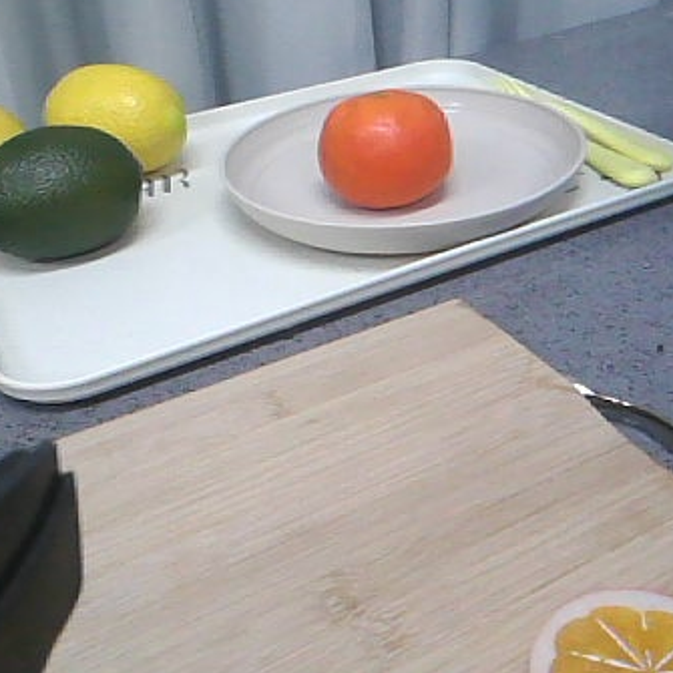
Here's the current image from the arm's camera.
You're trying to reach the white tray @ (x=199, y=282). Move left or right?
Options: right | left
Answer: left
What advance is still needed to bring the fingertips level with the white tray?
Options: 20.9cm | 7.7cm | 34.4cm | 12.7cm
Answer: 34.4cm
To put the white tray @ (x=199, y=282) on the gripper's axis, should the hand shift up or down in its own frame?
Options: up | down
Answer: down
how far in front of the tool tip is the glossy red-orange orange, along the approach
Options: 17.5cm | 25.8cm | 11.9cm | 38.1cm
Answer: 38.1cm
